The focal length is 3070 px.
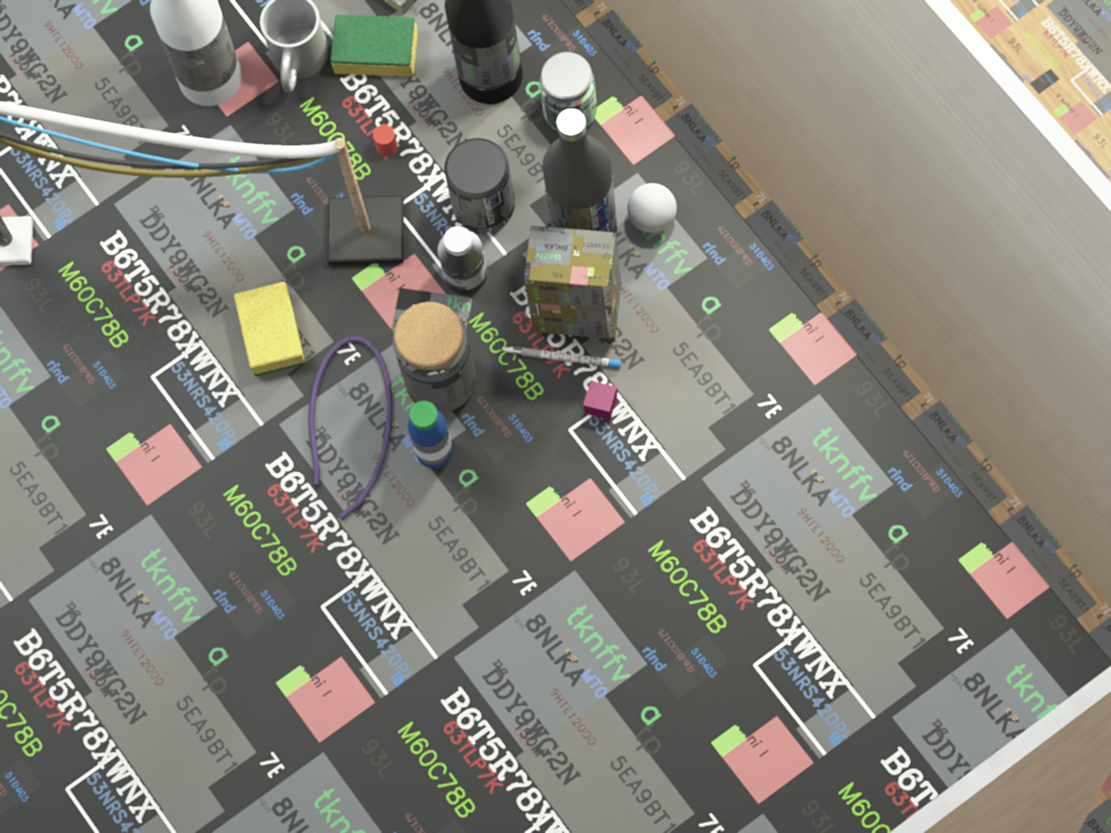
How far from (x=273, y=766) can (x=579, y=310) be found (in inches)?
24.01

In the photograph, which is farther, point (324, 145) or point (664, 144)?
point (664, 144)

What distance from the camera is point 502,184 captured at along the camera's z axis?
3.470m

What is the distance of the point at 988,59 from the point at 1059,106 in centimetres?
115.4

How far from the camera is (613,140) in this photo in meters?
3.596

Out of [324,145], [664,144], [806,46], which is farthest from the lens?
[806,46]

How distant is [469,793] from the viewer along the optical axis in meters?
3.352

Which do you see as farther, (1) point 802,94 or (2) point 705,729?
(1) point 802,94

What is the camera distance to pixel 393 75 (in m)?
3.636

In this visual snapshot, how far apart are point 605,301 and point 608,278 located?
0.046 metres

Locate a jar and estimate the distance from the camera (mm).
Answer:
(567, 88), 3512 mm

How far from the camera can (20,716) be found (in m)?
3.409

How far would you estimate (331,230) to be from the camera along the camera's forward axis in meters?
3.563

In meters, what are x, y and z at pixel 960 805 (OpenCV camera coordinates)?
(0.408, 0.392, 3.092)

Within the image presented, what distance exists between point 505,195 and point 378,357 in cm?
23.6

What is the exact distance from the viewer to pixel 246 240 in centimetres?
358.2

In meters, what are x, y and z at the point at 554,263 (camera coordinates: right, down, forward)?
(-0.002, -0.168, 3.373)

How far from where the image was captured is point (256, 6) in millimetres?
3680
